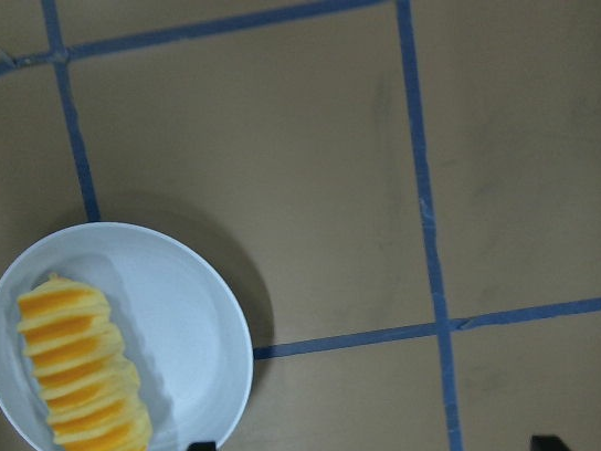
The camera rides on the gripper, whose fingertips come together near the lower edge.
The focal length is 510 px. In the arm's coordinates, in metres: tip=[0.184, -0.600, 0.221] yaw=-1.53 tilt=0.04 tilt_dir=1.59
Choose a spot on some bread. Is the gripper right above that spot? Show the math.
Bread: pixel (98, 419)
Where the gripper would land: (362, 308)
Offset right in the image ≈ -0.185 m
Offset up in the image ≈ -0.068 m
Image right, in the arm's axes = (cos(yaw), sin(yaw)) = (cos(-1.53), sin(-1.53)) = (0.041, -0.999)
Image up, in the arm's axes = (-sin(yaw), cos(yaw)) = (0.999, 0.041)
Move = offset right × image right + offset up × image up = -0.185 × (0.041, -0.999) + (-0.068) × (0.999, 0.041) = (-0.076, 0.182) m
New position = tip + move = (0.184, -0.600) + (-0.076, 0.182) = (0.108, -0.418) m
Length of the move = √((-0.076)² + 0.182²) = 0.197 m
Lined up (within 0.02 m)? 0.197 ≥ 0.02, so no
